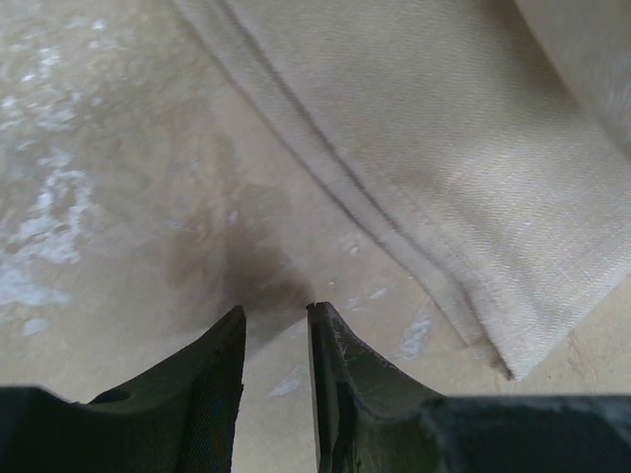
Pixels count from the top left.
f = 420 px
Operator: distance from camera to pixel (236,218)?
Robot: roughly 13.9 centimetres
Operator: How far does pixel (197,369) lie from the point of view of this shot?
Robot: roughly 8.9 centimetres
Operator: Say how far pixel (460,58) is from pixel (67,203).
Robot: roughly 13.3 centimetres
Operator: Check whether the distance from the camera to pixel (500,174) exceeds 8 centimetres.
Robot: yes
